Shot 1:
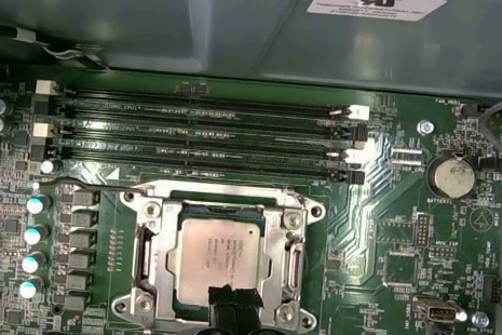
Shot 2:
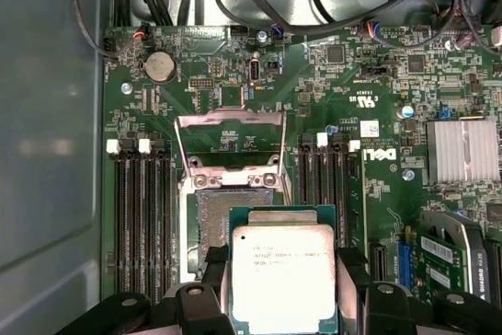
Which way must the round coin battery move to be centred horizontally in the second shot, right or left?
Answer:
right
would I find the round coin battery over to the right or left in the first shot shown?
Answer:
right
